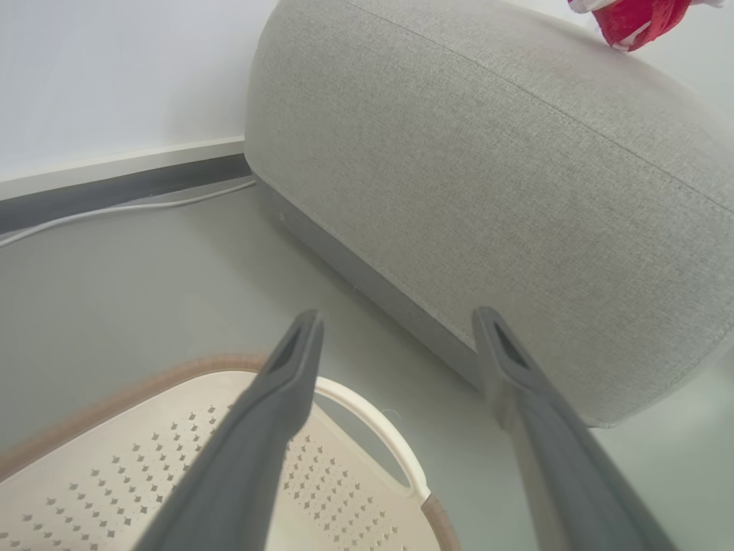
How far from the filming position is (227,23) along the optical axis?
535 millimetres

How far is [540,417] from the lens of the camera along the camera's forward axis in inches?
2.65

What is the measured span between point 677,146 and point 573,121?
8.0 centimetres

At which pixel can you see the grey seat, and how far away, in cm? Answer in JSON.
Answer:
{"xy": [527, 192], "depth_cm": 28.8}

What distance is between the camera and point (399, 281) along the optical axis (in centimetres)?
40.5

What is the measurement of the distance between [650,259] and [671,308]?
4.1 centimetres

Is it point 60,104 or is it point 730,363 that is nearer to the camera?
point 60,104

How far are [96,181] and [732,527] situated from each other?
98.7 cm

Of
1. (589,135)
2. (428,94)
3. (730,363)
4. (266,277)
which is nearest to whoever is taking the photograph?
(589,135)

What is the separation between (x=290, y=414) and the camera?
84 millimetres

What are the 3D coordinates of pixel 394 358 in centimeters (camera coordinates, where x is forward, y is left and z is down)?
(49.6, -3.9, 11.1)

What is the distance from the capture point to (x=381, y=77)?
34.5cm

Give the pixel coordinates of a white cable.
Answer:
(147,207)

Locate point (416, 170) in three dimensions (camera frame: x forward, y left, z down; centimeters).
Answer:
(34.5, -4.7, -9.7)

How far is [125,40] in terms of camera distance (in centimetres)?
46.6

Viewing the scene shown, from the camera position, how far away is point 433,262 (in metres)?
0.366

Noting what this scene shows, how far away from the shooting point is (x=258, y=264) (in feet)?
1.833

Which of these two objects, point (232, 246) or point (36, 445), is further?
point (232, 246)

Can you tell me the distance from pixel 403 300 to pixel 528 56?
262 mm
